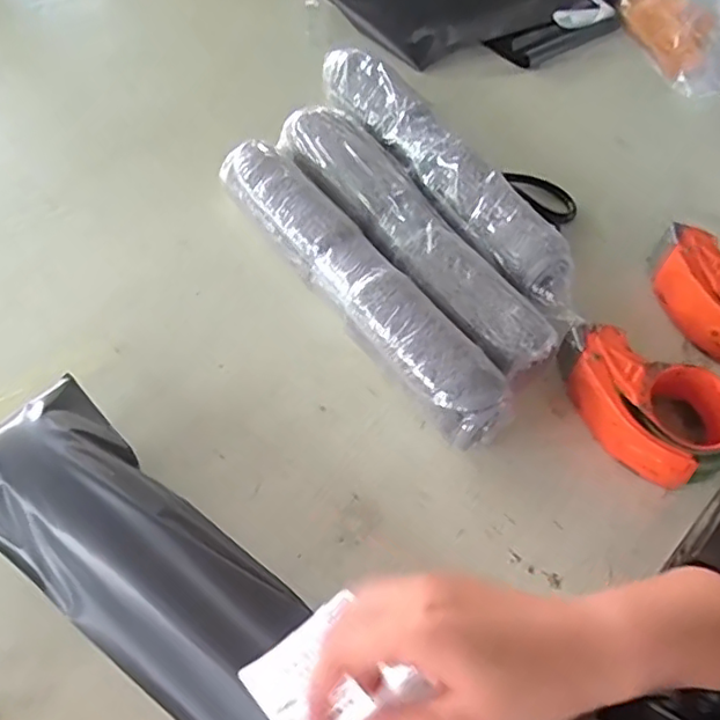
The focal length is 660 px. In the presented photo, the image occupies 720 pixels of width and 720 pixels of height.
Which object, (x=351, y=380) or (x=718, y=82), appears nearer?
(x=351, y=380)

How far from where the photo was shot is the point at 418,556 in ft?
1.715

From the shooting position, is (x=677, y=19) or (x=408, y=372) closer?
(x=408, y=372)

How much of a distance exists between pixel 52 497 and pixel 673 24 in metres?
1.060

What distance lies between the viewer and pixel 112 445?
0.512m

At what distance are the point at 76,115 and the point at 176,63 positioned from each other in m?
0.152

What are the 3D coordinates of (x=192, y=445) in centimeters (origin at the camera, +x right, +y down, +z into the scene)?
(-14.3, 7.3, 56.4)

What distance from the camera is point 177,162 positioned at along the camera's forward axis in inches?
29.66

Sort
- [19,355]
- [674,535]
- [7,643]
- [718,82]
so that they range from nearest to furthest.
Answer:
[7,643], [674,535], [19,355], [718,82]

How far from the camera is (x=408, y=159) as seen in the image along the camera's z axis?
732 millimetres

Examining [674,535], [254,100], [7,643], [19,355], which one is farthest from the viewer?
[254,100]

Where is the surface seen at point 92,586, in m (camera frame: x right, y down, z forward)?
(-0.181, 0.153, 0.445)

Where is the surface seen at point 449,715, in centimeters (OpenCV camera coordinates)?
(3.6, 14.4, 26.7)

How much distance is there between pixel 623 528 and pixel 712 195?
0.481m

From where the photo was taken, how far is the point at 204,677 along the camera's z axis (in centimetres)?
41.0

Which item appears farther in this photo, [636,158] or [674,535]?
[636,158]

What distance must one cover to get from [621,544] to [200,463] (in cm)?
35.2

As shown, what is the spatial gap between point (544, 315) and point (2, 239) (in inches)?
21.80

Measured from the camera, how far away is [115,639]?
1.410 ft

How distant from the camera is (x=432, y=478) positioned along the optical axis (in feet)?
1.823

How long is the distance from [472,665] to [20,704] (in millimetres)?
348

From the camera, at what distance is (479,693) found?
266 mm

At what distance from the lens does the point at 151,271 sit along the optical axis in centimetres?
66.9
